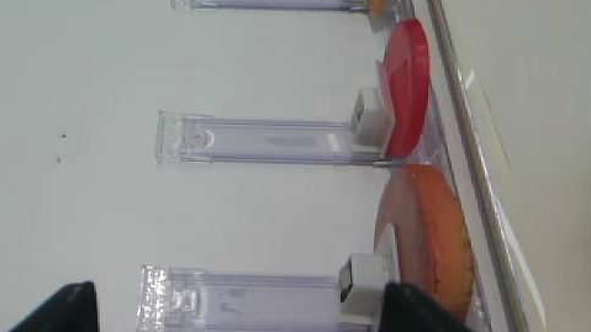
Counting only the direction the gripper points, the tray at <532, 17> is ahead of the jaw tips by 37.7 centimeters.
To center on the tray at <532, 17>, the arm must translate right.
